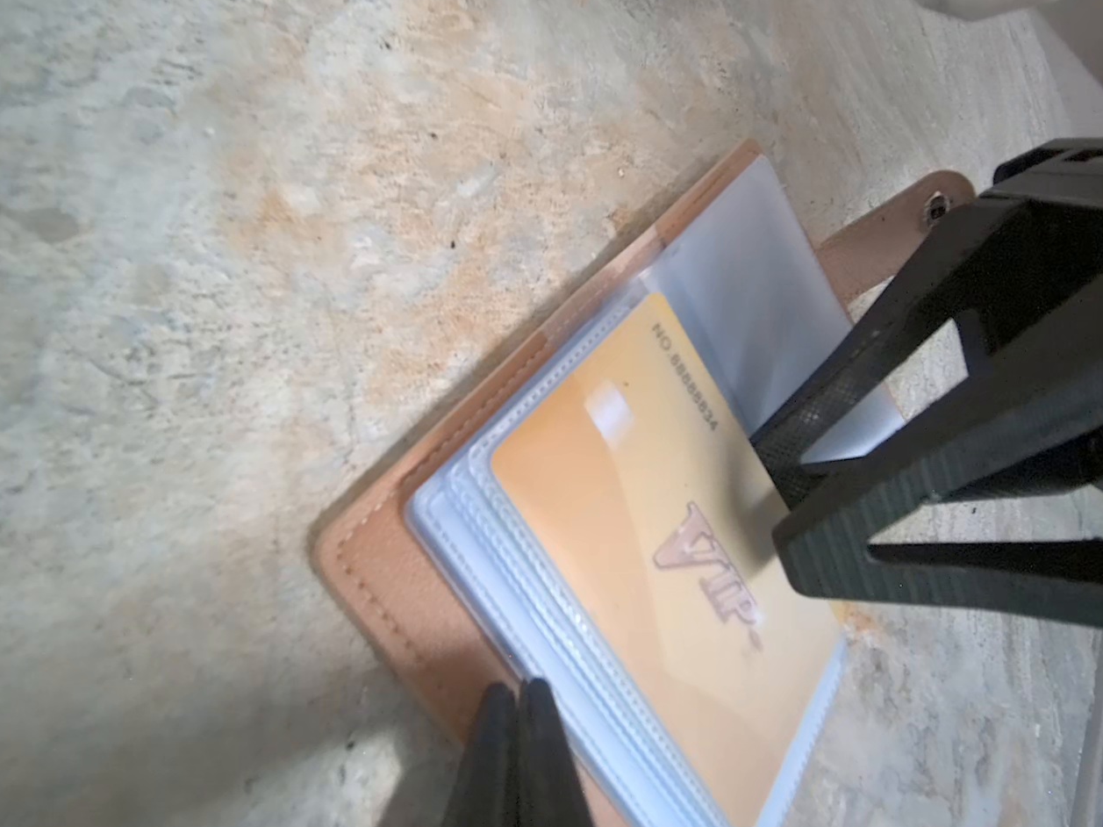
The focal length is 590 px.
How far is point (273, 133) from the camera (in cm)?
9.9
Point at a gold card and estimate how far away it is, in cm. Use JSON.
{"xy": [628, 471], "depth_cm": 11.1}
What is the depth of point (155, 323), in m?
0.08
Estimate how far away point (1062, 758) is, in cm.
22.8
